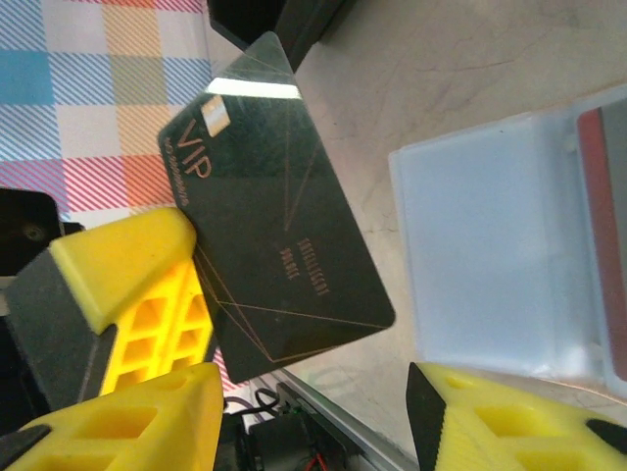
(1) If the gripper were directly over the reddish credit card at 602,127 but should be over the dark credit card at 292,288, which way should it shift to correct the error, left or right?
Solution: left
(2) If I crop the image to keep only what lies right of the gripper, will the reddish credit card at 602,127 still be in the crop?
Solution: yes
